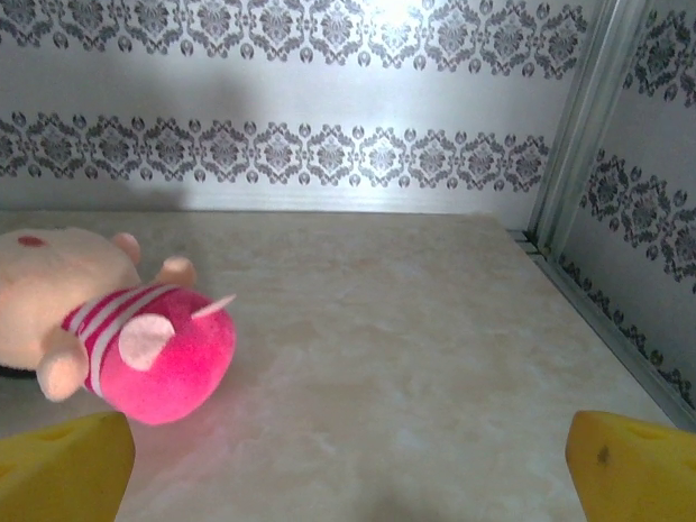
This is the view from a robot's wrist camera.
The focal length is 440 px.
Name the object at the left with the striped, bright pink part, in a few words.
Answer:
a plush toy
What's the depth of the point at [466, 479] in this frame?
Answer:
~24.9cm
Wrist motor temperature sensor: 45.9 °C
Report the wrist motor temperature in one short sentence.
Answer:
The wrist motor temperature is 45.9 °C.
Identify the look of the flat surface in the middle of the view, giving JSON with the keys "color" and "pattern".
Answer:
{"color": "beige", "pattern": "marbled"}
Which has the lower depth value, the point at [412, 418] or the point at [521, 347]?
Answer:
The point at [412, 418]
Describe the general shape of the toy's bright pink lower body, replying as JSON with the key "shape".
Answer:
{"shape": "rounded"}
